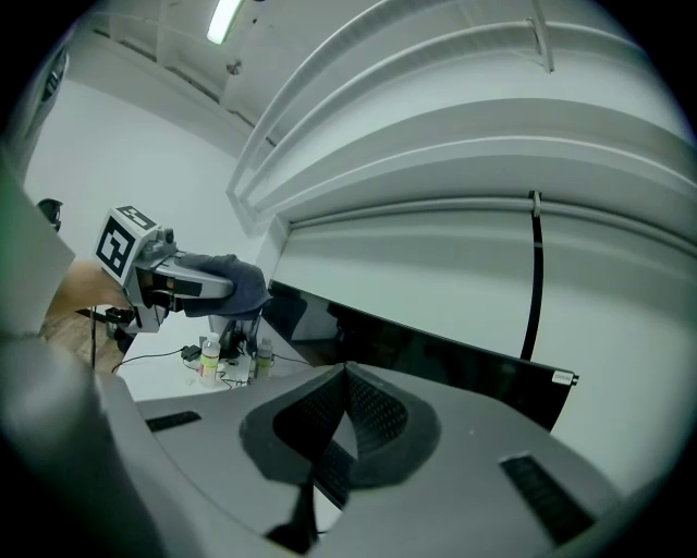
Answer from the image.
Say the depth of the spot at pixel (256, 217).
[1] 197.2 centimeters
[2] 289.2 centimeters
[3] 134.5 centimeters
1
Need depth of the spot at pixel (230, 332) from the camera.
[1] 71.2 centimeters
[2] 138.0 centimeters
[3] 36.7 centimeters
1
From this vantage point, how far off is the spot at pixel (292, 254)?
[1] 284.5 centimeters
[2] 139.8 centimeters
2
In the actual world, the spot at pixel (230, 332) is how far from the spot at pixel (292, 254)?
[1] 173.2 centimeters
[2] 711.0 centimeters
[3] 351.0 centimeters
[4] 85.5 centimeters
4
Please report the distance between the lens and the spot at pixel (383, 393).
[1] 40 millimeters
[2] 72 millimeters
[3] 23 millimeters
2
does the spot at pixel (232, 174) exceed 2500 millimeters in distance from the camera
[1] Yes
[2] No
2
